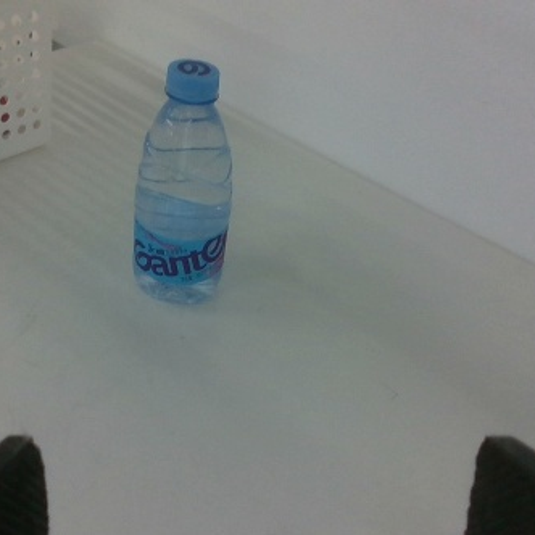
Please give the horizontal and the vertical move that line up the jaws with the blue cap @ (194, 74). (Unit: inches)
1.0 inches left, then 1.6 inches up.
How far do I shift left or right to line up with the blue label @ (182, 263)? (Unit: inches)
1.4 inches left.
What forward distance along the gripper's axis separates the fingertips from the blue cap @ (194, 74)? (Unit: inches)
About 13.1 inches.
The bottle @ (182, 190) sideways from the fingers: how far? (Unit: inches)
1.3 inches left.
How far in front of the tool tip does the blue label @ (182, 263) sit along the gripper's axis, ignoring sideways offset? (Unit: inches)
About 14.2 inches.
